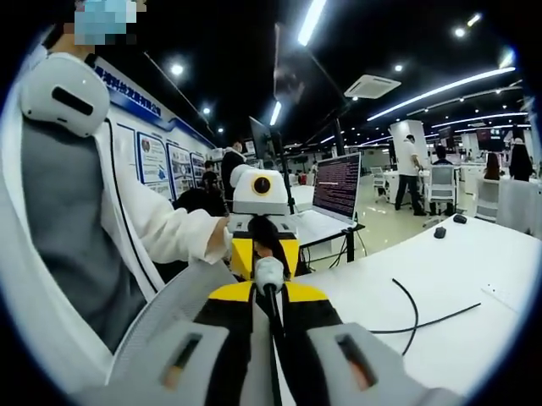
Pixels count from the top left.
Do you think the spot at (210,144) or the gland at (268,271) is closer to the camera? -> the gland at (268,271)
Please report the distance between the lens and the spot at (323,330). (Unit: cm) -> 5.8 cm
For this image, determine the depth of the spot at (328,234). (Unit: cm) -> 54.4 cm
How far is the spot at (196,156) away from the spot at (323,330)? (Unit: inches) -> 150.2 in
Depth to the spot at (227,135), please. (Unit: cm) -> 453.5 cm
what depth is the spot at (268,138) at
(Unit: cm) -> 165.3 cm
